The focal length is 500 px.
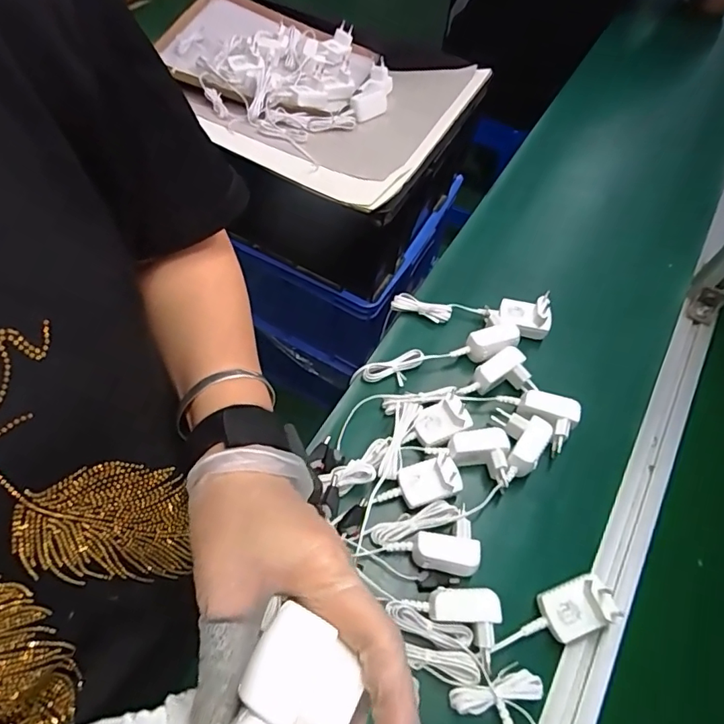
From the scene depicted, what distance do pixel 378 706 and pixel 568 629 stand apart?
0.342 metres

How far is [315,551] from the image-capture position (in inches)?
8.88

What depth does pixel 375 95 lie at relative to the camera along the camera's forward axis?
0.842 metres

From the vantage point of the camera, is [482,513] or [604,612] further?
[482,513]

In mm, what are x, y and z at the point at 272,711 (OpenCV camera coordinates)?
(-33, 128, 195)

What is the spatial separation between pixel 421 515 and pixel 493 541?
81mm

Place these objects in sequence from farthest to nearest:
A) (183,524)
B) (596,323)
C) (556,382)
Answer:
1. (596,323)
2. (556,382)
3. (183,524)

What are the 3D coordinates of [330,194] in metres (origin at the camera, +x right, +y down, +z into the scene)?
(-0.044, -0.231, 0.672)

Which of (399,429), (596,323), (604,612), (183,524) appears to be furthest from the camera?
(596,323)

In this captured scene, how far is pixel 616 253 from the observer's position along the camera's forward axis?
0.820 meters

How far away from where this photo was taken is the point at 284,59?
89.6 centimetres

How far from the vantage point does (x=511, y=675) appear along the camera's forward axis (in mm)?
459

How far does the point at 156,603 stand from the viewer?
28.7 centimetres

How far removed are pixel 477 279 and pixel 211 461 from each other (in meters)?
0.592

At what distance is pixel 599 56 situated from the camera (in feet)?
3.548

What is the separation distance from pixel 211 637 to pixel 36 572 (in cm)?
8.2

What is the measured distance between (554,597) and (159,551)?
36.6 cm

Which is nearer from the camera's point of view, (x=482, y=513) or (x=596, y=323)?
(x=482, y=513)

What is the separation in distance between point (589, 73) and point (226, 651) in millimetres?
1239

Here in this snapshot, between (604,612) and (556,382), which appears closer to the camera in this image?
(604,612)

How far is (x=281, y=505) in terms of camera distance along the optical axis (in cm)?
24.1

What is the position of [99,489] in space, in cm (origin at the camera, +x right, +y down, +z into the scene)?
(-12.1, 5.8, 23.0)

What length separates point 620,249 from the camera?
0.822m
